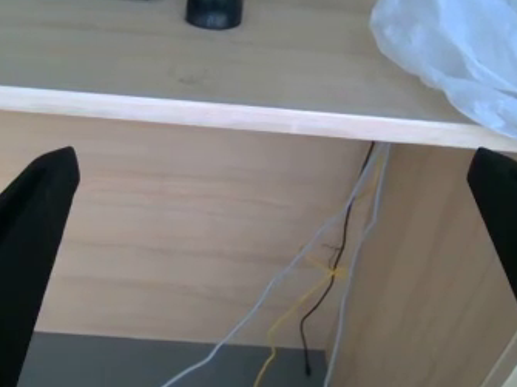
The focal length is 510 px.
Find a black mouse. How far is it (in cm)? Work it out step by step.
Location: (215, 5)
Edges: (189, 0), (242, 6)
Apparent size = √((242 − 189)² + (6 − 0)²) = 53 px
True size ≈ 4.7 cm
Distance from the camera = focal length × true size / apparent size = 510 × 4.7 / 53 = 45.2 cm
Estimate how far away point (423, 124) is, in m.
0.349
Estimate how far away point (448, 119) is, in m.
0.350
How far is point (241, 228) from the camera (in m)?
1.001
